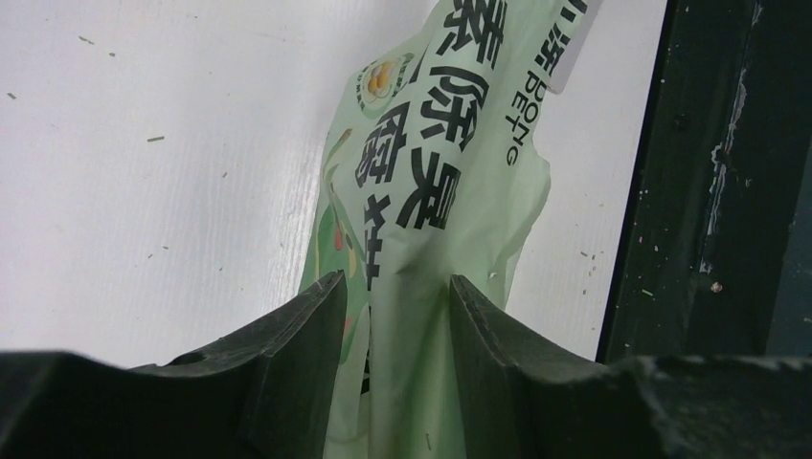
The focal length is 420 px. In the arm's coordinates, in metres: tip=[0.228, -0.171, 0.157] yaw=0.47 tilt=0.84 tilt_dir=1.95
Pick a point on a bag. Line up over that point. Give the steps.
Bag: pixel (435, 177)
Spot straight below the gripper: (398, 280)
Offset right in the image ≈ 0.010 m
Offset up in the image ≈ 0.035 m
Image right, in the arm's axes = (cos(yaw), sin(yaw)) = (cos(0.47), sin(0.47)) = (0.892, 0.453)
Image up, in the arm's axes = (-sin(yaw), cos(yaw)) = (-0.453, 0.892)
Move = offset right × image right + offset up × image up = 0.010 × (0.892, 0.453) + 0.035 × (-0.453, 0.892) = (-0.007, 0.036) m
Target = tip + move = (0.228, -0.171) + (-0.007, 0.036) = (0.221, -0.135) m
Distance to move = √((-0.007)² + 0.036²) = 0.037 m
Lined up to begin with (within 0.02 m)? 0.037 ≥ 0.02, so no
